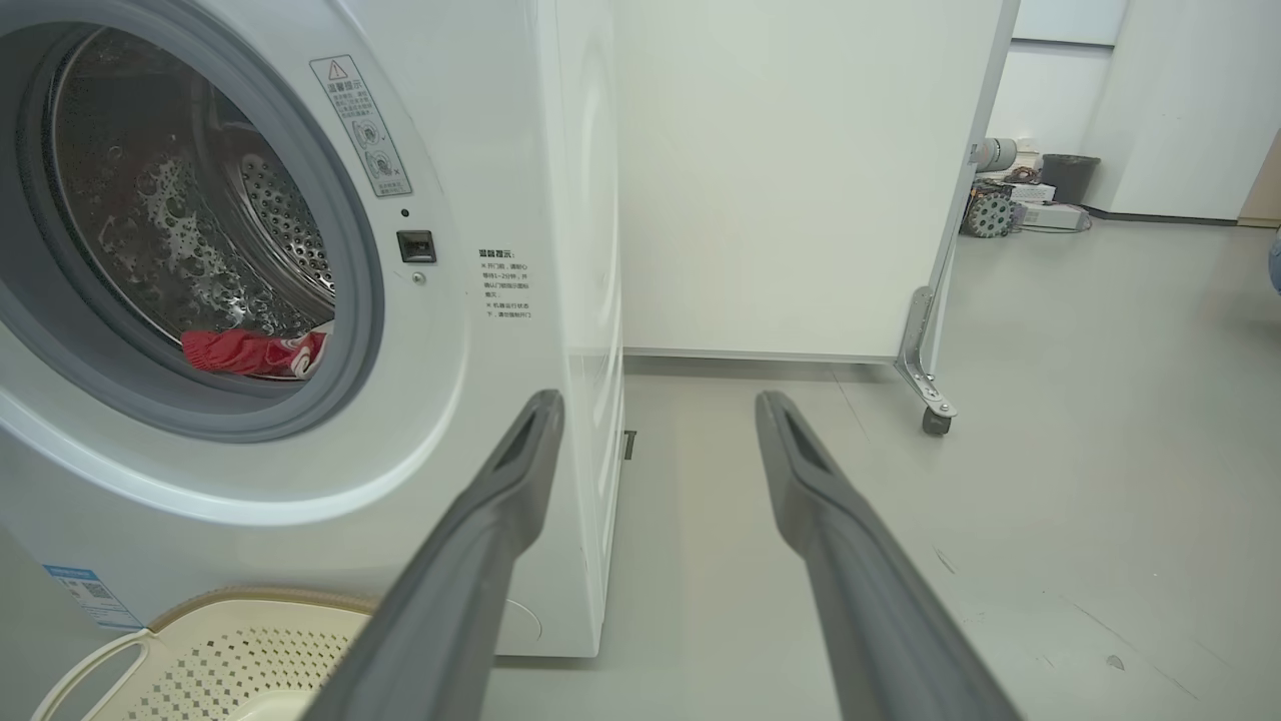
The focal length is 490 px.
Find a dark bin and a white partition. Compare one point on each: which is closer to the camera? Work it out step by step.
Dark bin: at (1069, 176), depth ≈ 287.2 cm
White partition: at (781, 179), depth ≈ 83.8 cm
Depths: 83.8 < 287.2
Answer: white partition
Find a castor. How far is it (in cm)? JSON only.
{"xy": [937, 421], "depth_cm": 86.6}
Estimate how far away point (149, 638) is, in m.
0.404
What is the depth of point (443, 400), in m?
0.358
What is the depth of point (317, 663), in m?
0.467
